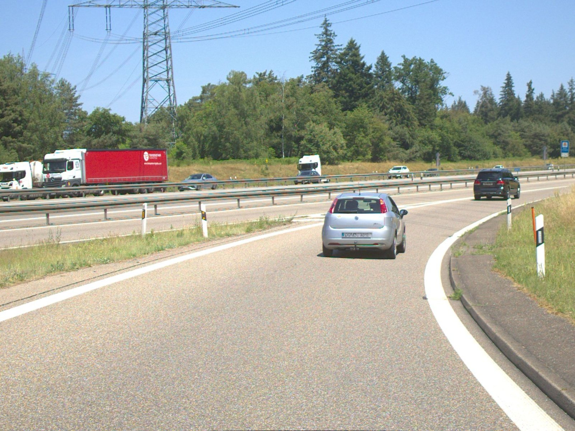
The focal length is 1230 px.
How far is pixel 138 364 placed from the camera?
11.2 meters

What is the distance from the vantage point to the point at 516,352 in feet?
39.9

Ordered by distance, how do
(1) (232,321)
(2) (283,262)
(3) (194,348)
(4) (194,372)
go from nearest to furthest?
1. (4) (194,372)
2. (3) (194,348)
3. (1) (232,321)
4. (2) (283,262)

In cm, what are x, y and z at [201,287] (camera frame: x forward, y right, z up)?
(2007, -140, -116)

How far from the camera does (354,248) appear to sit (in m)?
26.5

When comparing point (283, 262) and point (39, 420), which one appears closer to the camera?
point (39, 420)

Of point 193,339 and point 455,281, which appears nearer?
point 193,339

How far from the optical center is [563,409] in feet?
30.9

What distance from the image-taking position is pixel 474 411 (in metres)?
9.18

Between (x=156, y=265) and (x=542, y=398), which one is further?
(x=156, y=265)

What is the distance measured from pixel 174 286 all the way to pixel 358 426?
1179 centimetres

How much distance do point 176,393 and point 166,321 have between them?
5294 millimetres

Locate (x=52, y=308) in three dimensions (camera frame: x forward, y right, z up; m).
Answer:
(16.04, -3.06, -1.21)

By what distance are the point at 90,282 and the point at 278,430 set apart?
12347mm

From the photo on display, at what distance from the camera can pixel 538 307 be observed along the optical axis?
1622cm

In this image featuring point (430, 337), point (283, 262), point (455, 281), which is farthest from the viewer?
point (283, 262)

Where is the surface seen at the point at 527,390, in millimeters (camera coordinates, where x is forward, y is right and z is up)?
(10234, 1995, -1451)

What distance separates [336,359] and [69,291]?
24.9 ft

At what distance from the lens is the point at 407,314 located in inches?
659

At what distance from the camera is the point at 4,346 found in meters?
12.2

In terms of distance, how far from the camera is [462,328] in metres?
15.0

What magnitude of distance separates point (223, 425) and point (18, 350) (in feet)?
13.9

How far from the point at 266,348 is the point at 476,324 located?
3.95 m
